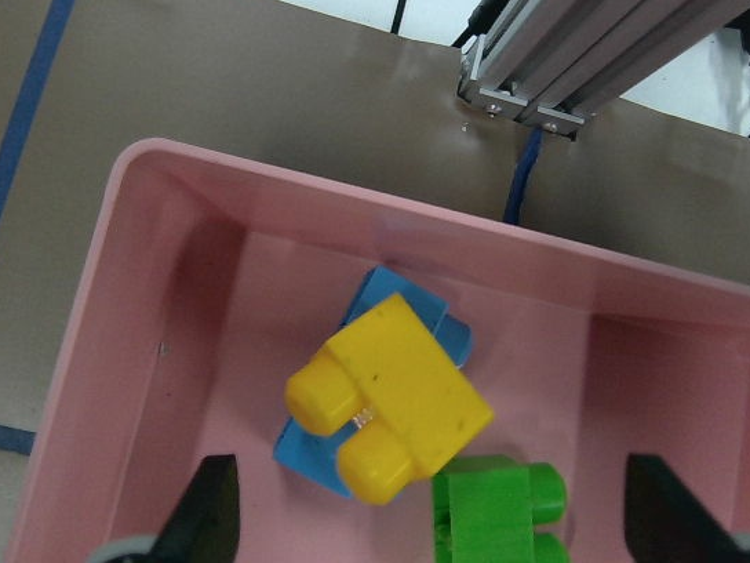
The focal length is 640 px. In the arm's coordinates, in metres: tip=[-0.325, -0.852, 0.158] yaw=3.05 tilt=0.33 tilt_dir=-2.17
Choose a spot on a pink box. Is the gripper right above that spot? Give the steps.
Pink box: pixel (228, 262)
Going straight down, the gripper lands at: (381, 421)
Gap right in the picture ≈ -0.067 m
Gap up in the picture ≈ 0.071 m
Picture right, in the arm's axes = (cos(yaw), sin(yaw)) = (cos(3.05), sin(3.05)) = (-0.996, 0.091)
Picture up, in the arm's axes = (-sin(yaw), cos(yaw)) = (-0.091, -0.996)
Move = gap right · picture right + gap up · picture up = -0.067 · (-0.996, 0.091) + 0.071 · (-0.091, -0.996) = (0.060, -0.077) m
Goal = tip + move = (-0.325, -0.852) + (0.060, -0.077) = (-0.265, -0.929) m
Length of the move = √(0.060² + (-0.077)²) = 0.098 m
Lined up (within 0.02 m)? 0.098 ≥ 0.02, so no
